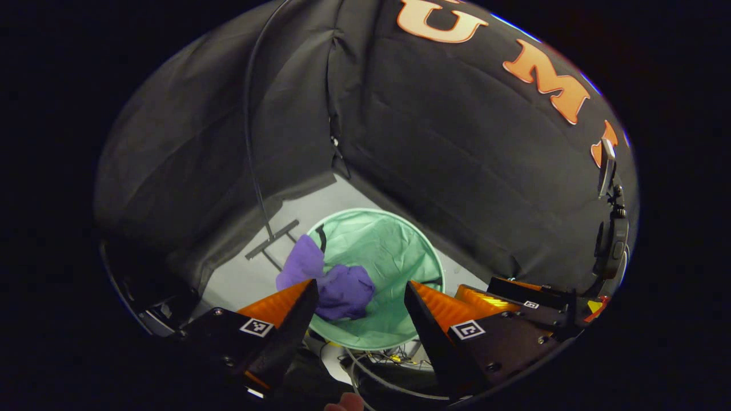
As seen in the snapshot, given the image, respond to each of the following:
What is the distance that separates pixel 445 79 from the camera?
13.35 inches

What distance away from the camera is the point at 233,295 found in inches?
20.01

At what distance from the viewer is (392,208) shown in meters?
0.81

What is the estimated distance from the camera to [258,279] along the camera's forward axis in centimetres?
57.3

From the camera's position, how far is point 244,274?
56.6 cm
